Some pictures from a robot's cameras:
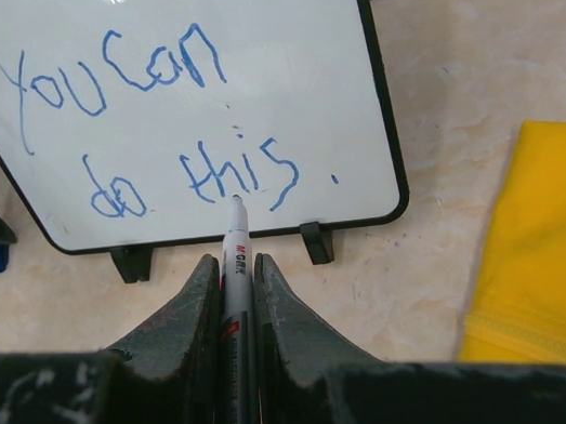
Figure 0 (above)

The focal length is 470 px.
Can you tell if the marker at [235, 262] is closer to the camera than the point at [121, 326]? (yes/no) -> Yes.
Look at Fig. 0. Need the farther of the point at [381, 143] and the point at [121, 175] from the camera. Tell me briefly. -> My answer is the point at [121, 175].
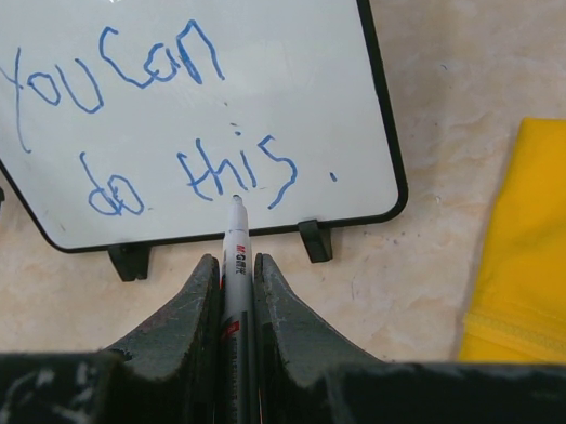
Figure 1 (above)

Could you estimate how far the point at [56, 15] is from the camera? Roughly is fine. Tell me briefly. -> 0.27 meters, roughly.
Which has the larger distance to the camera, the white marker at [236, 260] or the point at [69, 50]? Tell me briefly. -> The point at [69, 50] is further.
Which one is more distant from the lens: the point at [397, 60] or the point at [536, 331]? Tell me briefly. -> The point at [397, 60] is further.
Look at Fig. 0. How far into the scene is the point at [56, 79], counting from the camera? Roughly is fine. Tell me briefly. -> The depth is 0.29 meters.
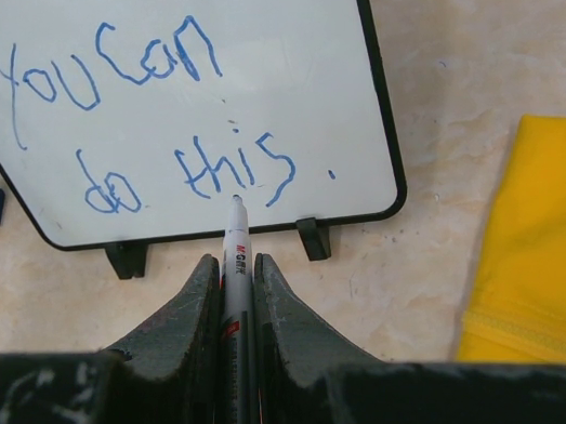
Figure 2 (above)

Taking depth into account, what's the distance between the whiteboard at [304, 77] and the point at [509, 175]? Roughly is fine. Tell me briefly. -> 0.14 meters or so.
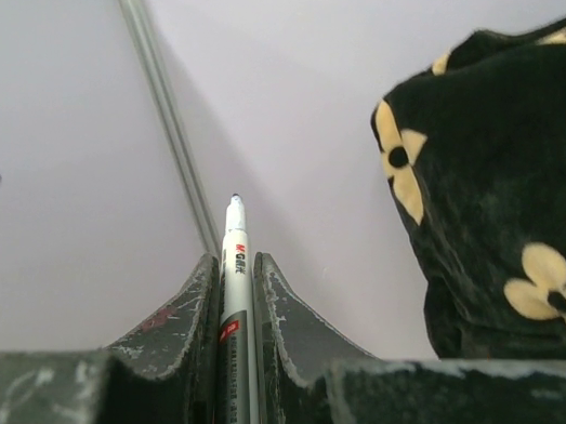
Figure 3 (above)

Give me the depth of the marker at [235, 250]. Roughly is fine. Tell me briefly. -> That's 0.14 meters.
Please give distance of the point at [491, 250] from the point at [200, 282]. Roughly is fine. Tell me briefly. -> About 0.42 meters, straight-line.
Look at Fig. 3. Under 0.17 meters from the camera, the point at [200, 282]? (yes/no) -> Yes.
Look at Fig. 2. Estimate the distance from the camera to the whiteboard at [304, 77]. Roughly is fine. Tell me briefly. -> The depth is 0.25 meters.
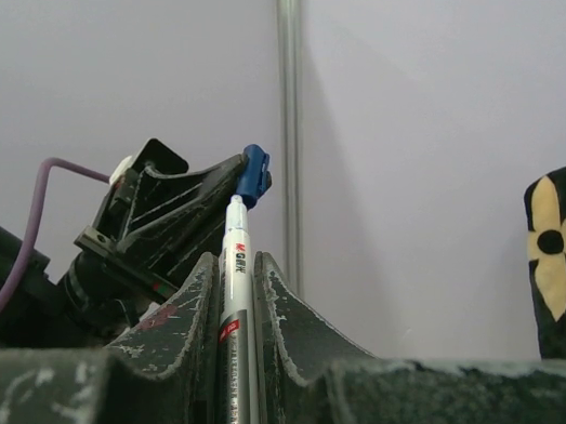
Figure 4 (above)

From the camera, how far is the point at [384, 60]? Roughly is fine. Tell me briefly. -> Estimated at 0.82 meters.
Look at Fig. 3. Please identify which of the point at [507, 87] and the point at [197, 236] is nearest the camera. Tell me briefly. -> It's the point at [507, 87].
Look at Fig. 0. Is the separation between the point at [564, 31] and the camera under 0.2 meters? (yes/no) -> No.
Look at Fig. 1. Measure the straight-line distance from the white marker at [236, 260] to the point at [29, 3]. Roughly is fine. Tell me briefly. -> Straight line: 0.24 meters.
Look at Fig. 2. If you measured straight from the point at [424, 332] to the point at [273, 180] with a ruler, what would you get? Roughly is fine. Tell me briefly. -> Roughly 0.13 meters.
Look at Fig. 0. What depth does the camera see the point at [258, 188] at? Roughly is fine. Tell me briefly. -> It's about 0.30 meters away.
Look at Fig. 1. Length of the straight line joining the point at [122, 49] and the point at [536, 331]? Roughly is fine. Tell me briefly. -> The distance is about 0.27 meters.
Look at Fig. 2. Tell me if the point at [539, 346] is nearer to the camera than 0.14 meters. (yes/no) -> No.
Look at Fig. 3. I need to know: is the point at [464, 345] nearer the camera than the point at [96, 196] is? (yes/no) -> Yes.
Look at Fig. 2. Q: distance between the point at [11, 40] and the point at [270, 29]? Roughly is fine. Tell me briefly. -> Straight line: 0.17 meters.
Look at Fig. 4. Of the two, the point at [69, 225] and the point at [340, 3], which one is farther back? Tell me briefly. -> The point at [340, 3] lies farther out.
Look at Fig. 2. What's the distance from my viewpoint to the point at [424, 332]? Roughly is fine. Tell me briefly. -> 0.29 meters or so.
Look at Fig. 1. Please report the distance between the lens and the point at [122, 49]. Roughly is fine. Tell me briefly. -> About 0.27 meters.
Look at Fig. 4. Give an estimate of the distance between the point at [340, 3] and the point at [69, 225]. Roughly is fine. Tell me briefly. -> Approximately 0.62 meters.
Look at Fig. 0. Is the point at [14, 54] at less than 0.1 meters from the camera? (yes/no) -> No.
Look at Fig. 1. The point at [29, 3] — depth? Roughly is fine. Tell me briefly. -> 0.27 meters from the camera.
